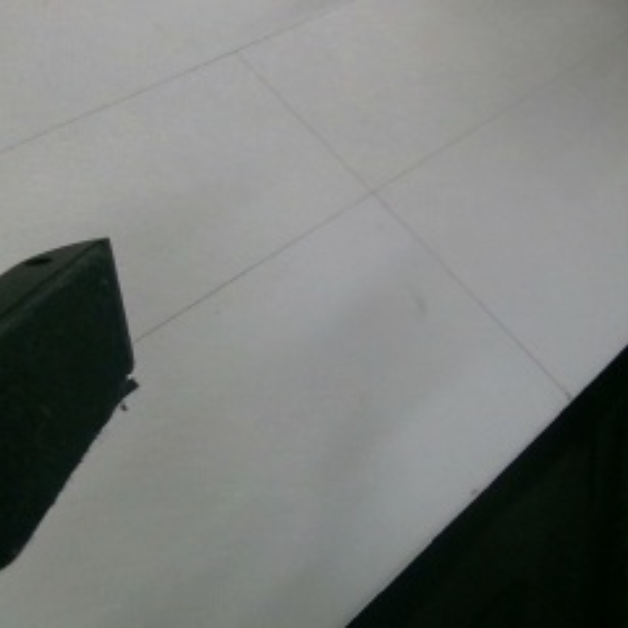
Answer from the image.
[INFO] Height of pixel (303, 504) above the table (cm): 0.0
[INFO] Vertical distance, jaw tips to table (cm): 8.5
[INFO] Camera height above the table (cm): 17.8
